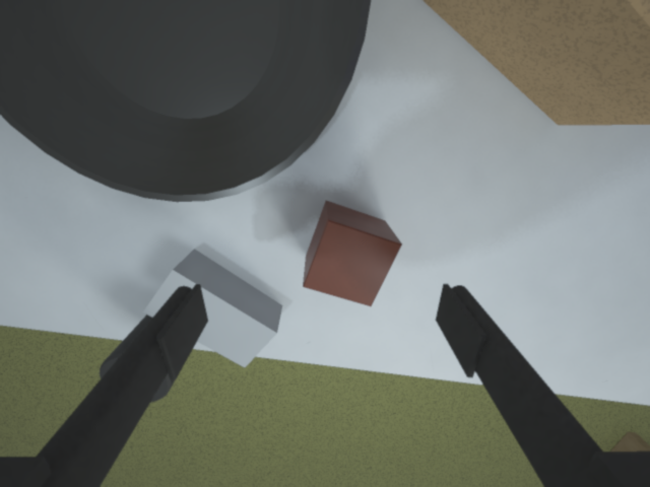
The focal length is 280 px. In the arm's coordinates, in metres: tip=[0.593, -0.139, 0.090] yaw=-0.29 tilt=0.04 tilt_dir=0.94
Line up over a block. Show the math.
Block: at (349, 255)
Spot straight below the gripper: (321, 271)
Error right in the picture ≈ 0.012 m
Error up in the picture ≈ 0.008 m
Picture right, in the arm's axes = (cos(yaw), sin(yaw)) = (cos(-0.29), sin(-0.29)) = (0.958, -0.286)
Picture up, in the arm's axes = (-sin(yaw), cos(yaw)) = (0.286, 0.958)
Move = error right × picture right + error up × picture up = 0.012 × (0.958, -0.286) + 0.008 × (0.286, 0.958) = (0.014, 0.004) m
Goal = tip + move = (0.593, -0.139) + (0.014, 0.004) = (0.607, -0.135) m
Length of the move = √(0.014² + 0.004²) = 0.015 m
Already lined up (within 0.02 m)? 0.015 < 0.02, so yes
